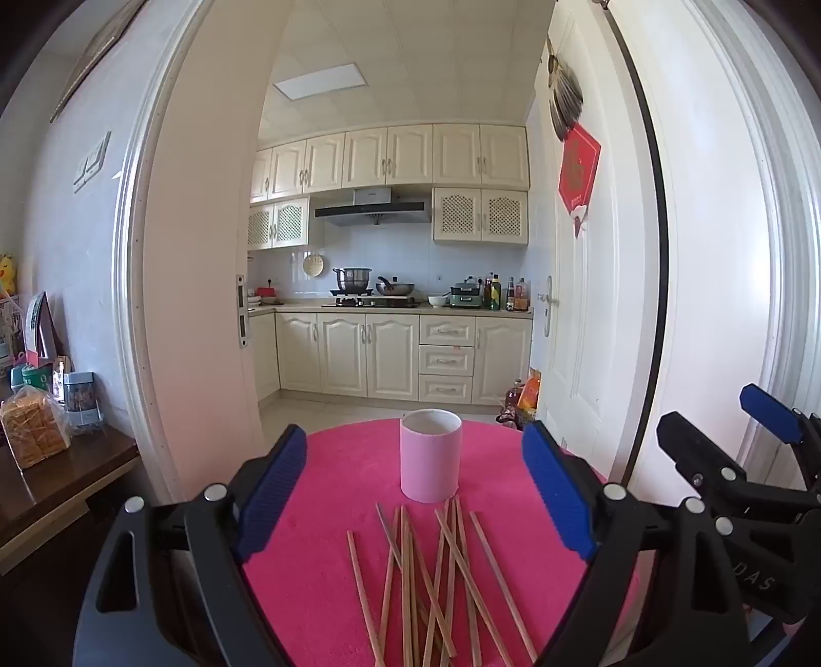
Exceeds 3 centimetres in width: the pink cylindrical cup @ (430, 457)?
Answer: yes
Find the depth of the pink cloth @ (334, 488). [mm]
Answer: It's roughly 410 millimetres from the lens.
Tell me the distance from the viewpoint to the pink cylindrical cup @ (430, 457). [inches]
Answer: Estimated at 14.7 inches.
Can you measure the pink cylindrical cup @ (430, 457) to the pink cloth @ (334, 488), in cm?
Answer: I'd say 15.3 centimetres.
